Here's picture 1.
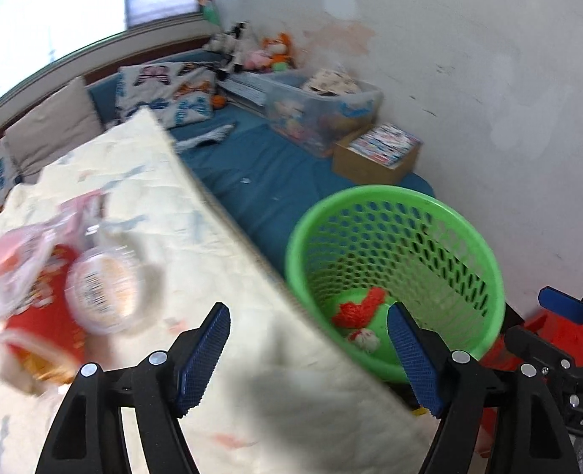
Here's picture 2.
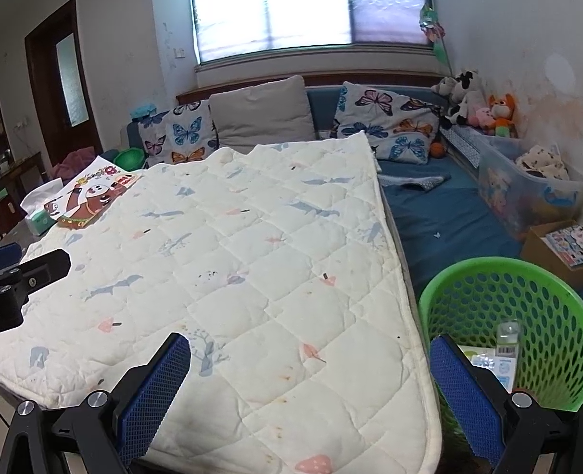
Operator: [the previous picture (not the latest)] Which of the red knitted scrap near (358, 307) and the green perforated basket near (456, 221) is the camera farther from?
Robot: The red knitted scrap.
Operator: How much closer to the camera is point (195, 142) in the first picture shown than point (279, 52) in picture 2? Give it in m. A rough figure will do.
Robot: 1.12 m.
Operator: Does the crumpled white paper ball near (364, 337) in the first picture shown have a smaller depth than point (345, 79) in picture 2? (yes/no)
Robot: Yes.
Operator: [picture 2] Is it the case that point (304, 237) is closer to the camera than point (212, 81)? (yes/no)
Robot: Yes.
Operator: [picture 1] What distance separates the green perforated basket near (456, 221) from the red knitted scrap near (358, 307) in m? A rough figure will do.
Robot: 0.23 m.
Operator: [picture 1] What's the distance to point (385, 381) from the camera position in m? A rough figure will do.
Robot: 0.18 m.
